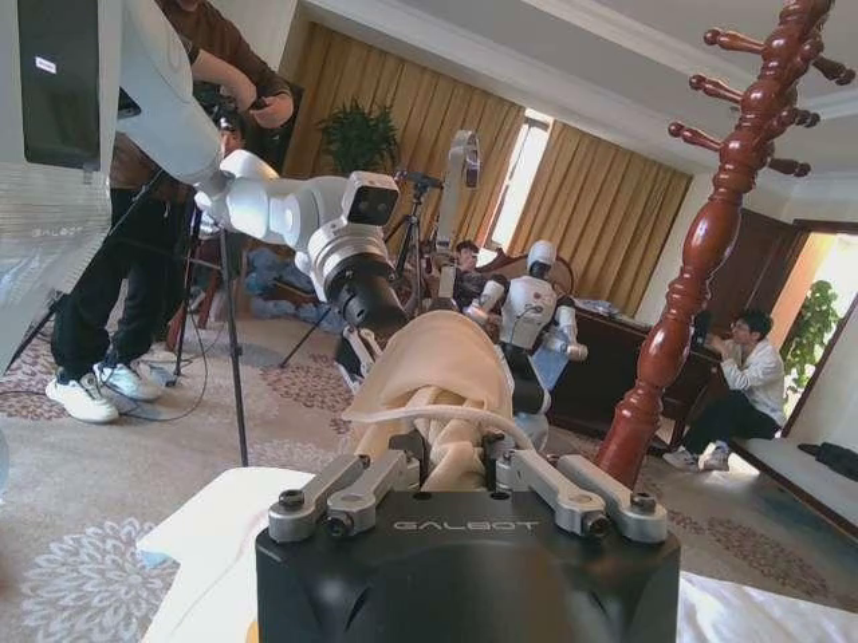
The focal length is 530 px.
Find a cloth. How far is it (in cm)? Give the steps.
Location: (758, 375)
Edges: (728, 385), (782, 382)
Span in the image = √((782 - 728)² + (385 - 382)²) = 54 px
Real span ≈ 36.0 cm
Distance = focal length × real span / span in the image = 530 × 36.0 / 54 = 353.3 cm
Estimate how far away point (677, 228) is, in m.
5.17
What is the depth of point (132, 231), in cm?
171.2
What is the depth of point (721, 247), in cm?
96.3
